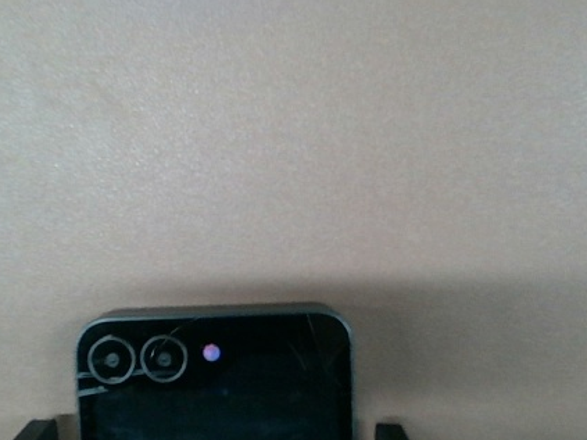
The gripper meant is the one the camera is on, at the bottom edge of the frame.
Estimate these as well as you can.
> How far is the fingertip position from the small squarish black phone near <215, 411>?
Roughly 3.3 centimetres
